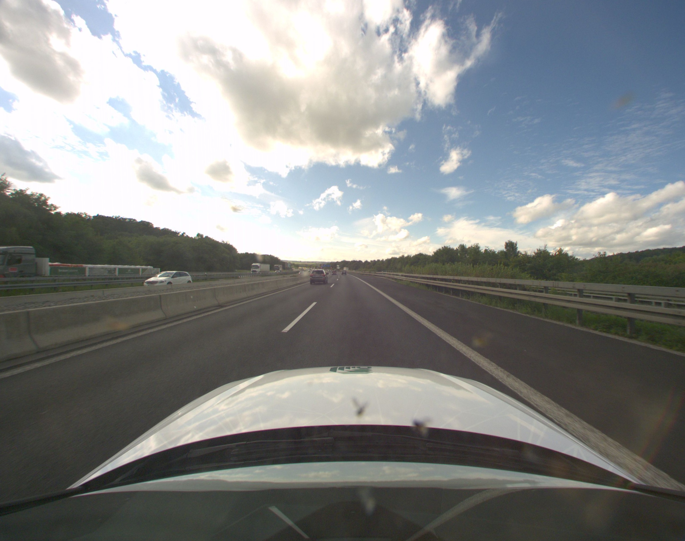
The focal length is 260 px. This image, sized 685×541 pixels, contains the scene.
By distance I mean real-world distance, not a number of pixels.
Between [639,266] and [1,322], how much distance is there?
3587 centimetres

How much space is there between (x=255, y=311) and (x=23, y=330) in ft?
18.4

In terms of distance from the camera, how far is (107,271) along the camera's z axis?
28.0m

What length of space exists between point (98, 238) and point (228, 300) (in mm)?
46168

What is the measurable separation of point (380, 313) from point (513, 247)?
250 feet

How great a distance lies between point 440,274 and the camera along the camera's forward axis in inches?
746

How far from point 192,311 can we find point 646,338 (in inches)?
540

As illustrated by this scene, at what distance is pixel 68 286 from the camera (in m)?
19.7

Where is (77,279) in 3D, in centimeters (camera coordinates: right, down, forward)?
(-2216, 89, 2104)

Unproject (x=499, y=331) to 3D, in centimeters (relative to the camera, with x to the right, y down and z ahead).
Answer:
(368, 150, 621)

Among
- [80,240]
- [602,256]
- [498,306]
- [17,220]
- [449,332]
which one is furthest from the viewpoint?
[80,240]

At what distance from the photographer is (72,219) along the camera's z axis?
4117cm

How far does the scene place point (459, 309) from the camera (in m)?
9.55

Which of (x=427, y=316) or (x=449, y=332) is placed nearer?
(x=449, y=332)

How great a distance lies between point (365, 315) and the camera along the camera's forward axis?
8.59m

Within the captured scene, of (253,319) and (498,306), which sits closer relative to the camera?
(253,319)

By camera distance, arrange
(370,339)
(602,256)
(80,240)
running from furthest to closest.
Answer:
(80,240) > (602,256) > (370,339)

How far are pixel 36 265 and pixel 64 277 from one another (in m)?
4.93

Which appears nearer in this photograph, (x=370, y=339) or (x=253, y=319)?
(x=370, y=339)

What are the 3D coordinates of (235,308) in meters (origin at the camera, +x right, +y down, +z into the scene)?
(-4.77, 1.65, 10.88)

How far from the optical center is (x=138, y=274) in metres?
32.2

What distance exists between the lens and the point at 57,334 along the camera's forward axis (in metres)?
5.54

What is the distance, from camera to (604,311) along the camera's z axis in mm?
6393
